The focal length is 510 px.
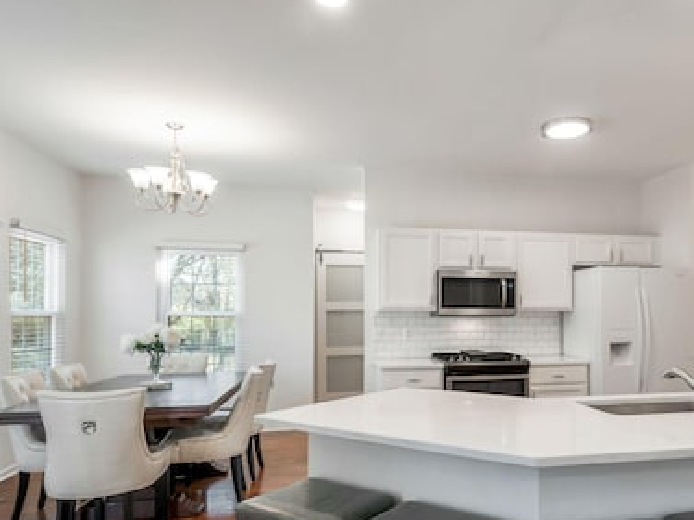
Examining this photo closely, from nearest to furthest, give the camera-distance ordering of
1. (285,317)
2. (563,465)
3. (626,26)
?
(563,465) < (626,26) < (285,317)

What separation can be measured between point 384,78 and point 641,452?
97.8 inches

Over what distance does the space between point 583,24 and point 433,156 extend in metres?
2.25

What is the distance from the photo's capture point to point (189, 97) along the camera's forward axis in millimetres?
3581

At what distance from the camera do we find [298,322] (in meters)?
5.70

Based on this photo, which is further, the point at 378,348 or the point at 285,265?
the point at 285,265

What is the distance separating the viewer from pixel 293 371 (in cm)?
566

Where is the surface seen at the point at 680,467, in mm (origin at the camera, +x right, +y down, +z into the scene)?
(1194, 743, 1571)

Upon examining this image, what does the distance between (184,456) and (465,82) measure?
2955 mm

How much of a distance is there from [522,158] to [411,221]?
1.20m

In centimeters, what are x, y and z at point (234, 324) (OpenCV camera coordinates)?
(-116, 73, 575)

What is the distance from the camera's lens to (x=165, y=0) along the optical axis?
99.5 inches

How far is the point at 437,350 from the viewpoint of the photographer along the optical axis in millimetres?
4842

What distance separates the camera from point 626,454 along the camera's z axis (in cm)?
139

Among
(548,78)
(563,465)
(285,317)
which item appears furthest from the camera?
(285,317)

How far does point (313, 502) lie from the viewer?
1.82m

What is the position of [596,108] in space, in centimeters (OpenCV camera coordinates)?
(170, -103, 330)

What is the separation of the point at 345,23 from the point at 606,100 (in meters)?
1.79

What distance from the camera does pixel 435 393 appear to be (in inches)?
101

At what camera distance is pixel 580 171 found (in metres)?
4.82

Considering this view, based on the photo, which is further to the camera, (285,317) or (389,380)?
(285,317)

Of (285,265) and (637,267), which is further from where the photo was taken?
(285,265)

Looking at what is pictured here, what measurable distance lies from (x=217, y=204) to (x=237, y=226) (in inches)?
12.0
